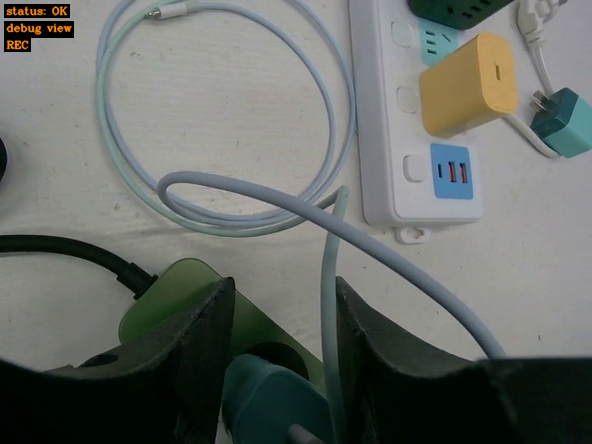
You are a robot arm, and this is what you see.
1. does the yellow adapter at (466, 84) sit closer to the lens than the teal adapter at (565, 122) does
Yes.
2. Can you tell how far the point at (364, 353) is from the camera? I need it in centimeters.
~8.2 cm.
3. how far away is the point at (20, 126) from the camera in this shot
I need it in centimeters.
~15.1 cm.
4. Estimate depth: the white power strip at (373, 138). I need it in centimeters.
~21.0 cm.
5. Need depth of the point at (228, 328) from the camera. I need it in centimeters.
~13.7 cm.
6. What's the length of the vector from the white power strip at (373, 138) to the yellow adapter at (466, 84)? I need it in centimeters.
~5.5 cm.
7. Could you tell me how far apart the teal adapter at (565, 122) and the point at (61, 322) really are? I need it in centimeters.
~36.9 cm.
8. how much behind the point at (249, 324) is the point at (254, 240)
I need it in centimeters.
~3.0 cm.
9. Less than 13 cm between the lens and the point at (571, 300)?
No.
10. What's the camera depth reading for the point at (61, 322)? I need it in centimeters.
~15.1 cm.
